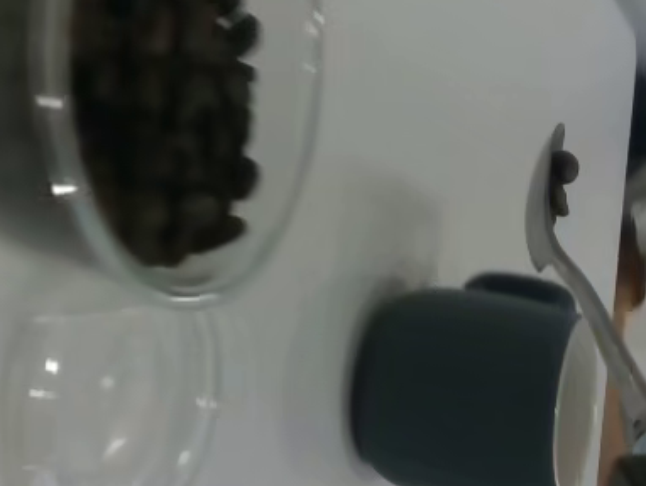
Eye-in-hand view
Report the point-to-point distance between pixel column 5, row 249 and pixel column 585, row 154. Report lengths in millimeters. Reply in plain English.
Around 649 millimetres, point to point.
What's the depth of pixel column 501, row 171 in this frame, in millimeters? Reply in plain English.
Around 632 millimetres.
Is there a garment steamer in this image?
No.
